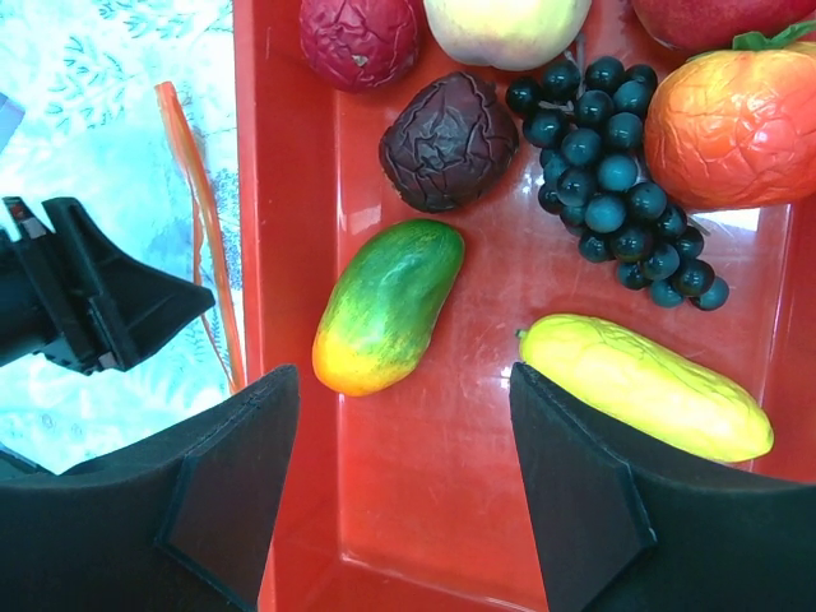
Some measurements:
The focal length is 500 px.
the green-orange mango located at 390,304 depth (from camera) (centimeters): 27.0
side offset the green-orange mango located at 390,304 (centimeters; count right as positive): -0.9
